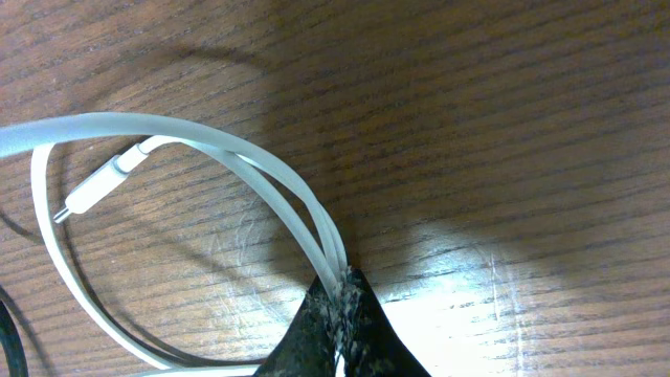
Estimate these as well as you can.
The spot at x=486, y=62 is at a depth of 7.4 centimeters.
Measured from the camera, the spot at x=445, y=78 is 7.7 centimeters away.
The estimated depth of the spot at x=315, y=287 from the camera is 8.8 centimeters.
The distance from the spot at x=318, y=129 to the spot at x=215, y=73 is 3.0 centimeters.
